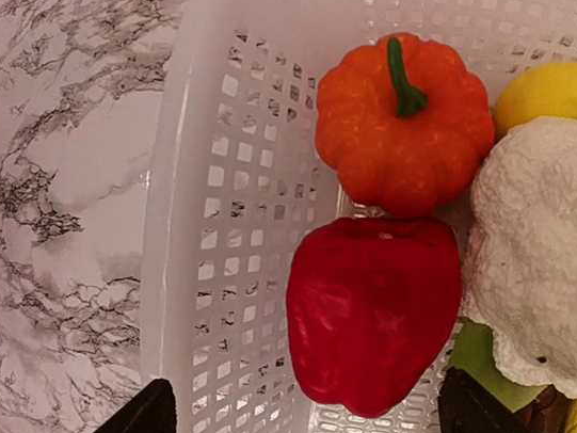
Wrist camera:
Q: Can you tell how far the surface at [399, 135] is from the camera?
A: 13.1 cm.
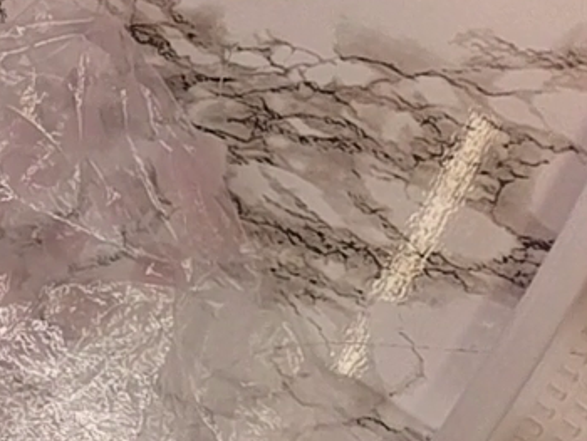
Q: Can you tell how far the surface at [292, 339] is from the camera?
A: 25.9 cm.
